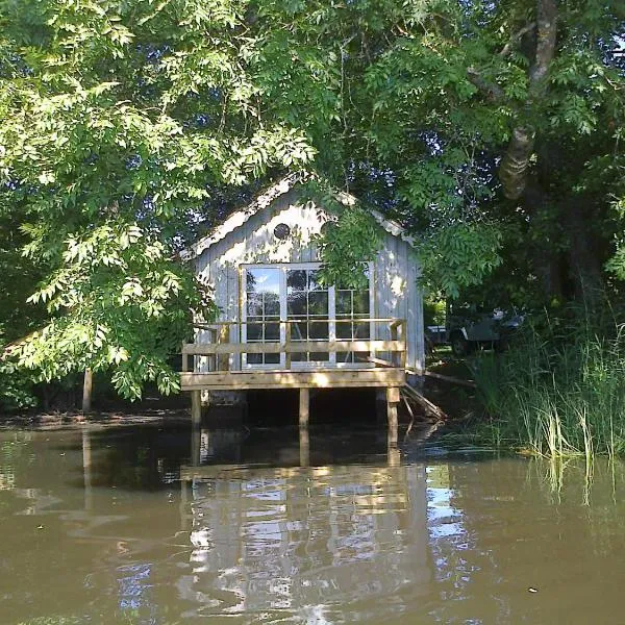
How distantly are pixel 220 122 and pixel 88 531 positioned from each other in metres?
4.47

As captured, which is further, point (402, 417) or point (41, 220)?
point (402, 417)

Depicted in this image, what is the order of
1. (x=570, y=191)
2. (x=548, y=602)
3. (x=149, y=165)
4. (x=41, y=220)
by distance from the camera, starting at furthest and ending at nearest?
(x=570, y=191) > (x=41, y=220) > (x=149, y=165) > (x=548, y=602)

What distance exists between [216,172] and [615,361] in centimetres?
597

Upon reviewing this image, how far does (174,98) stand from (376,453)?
5.48 m

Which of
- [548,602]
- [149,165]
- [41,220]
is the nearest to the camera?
[548,602]

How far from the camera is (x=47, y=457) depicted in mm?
10602

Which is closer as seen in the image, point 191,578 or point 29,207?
point 191,578

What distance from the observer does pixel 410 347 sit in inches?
573

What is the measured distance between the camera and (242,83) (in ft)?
25.0

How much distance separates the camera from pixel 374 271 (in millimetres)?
14516

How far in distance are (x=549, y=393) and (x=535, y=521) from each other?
4649mm

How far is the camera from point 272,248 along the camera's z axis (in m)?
14.7

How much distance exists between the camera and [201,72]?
7.45 meters

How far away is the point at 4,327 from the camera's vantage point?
14.8m

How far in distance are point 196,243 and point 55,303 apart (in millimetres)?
7149

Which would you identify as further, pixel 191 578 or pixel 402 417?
pixel 402 417

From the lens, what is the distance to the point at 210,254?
14742 millimetres

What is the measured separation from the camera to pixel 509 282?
1353 cm

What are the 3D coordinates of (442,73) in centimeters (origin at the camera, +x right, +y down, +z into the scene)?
(130, -240, 771)

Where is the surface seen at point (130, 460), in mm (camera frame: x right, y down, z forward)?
(-2434, 1988, 10266)

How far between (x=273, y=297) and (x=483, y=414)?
14.9 feet

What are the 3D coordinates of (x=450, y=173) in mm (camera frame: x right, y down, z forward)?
(1657, -1670, 9203)
